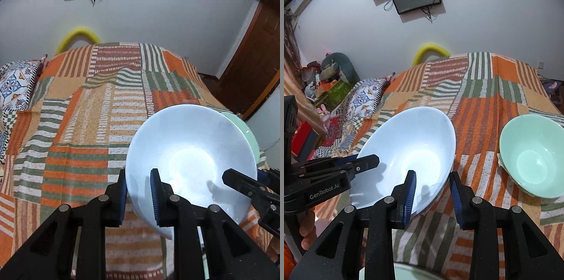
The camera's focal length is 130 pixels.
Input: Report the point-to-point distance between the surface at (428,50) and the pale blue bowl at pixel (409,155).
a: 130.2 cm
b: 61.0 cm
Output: a
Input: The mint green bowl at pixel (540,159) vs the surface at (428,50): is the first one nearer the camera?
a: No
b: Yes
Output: b
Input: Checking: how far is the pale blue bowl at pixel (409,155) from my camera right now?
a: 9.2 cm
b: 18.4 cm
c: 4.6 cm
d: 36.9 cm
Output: b
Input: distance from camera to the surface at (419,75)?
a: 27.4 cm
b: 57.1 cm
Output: b
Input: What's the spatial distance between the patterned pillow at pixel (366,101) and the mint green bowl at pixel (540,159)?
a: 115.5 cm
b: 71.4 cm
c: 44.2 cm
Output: b
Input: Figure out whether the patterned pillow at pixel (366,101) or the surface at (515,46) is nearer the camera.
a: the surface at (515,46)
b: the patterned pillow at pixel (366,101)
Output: b
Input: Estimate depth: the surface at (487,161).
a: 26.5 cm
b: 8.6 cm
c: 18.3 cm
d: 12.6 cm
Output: c
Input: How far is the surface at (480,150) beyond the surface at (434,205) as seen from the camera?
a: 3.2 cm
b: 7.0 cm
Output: a
